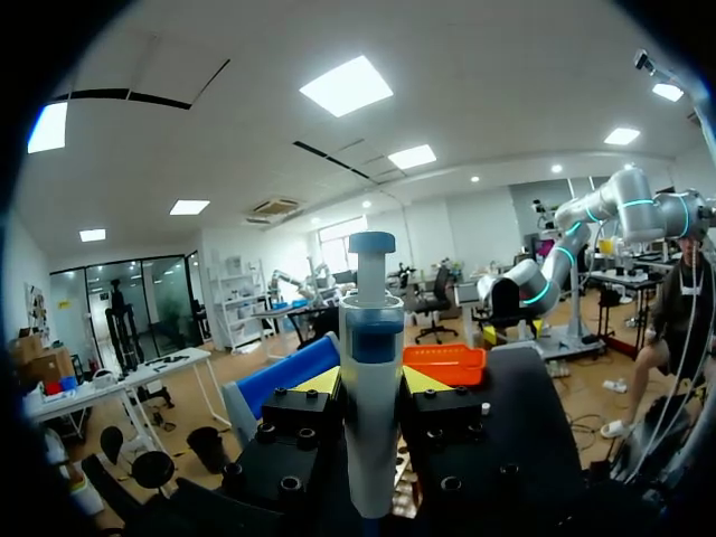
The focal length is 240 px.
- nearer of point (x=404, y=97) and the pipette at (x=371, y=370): pipette at (x=371, y=370)
